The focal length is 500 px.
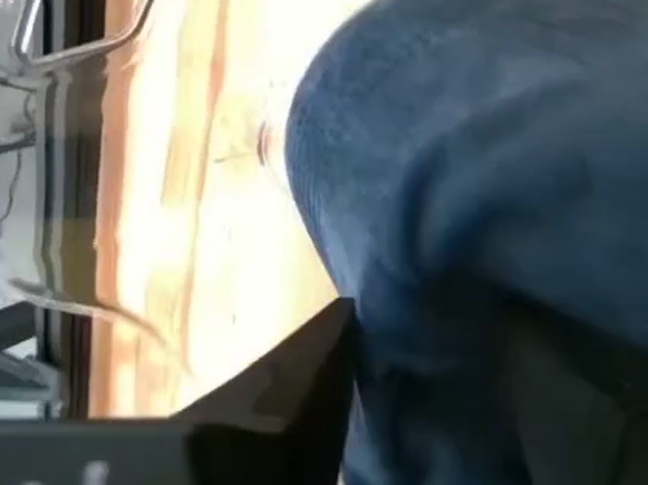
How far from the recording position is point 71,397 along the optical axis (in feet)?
1.041

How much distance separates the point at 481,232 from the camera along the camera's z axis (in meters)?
0.085

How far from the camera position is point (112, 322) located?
0.975 ft

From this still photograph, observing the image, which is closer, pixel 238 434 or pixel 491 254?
pixel 238 434

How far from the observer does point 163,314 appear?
0.275 meters

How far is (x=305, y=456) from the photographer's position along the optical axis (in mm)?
64

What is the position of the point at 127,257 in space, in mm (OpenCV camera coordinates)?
(-102, 8, 276)

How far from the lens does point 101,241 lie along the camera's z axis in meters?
0.282

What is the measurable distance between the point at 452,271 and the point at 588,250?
0.024m

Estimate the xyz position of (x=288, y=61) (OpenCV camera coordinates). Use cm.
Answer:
(-1.4, -7.1, 19.9)

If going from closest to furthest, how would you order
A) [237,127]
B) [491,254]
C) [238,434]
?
[238,434]
[491,254]
[237,127]

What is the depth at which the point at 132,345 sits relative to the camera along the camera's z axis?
294 mm

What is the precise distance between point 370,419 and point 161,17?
199 millimetres

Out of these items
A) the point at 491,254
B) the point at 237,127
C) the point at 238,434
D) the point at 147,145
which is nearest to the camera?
the point at 238,434

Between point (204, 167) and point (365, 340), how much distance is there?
159 mm

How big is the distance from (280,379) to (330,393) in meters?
0.011

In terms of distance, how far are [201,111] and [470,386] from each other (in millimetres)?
177

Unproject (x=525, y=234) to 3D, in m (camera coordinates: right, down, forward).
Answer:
(0.035, -0.001, 0.084)

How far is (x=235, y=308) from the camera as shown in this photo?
0.248m

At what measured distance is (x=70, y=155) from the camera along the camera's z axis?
26.1cm

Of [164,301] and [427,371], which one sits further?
[164,301]

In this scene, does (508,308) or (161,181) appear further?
(161,181)

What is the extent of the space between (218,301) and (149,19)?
0.433ft
